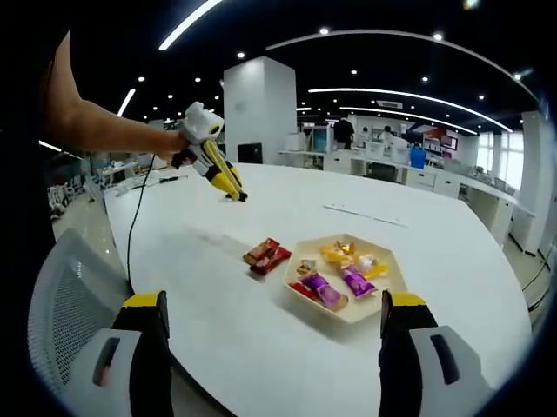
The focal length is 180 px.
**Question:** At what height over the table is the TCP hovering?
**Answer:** about 127 millimeters

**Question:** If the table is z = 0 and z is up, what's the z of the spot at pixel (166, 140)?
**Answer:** about 249 millimeters

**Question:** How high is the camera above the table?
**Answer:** about 229 millimeters

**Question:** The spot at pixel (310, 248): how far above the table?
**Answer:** about 19 millimeters

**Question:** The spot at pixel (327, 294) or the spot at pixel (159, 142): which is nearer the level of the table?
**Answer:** the spot at pixel (327, 294)

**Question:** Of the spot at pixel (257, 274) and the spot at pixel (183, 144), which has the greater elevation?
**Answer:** the spot at pixel (183, 144)

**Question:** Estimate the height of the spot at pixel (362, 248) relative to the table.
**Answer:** about 19 millimeters

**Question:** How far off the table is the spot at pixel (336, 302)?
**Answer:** about 18 millimeters

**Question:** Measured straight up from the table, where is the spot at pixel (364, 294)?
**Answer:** about 16 millimeters

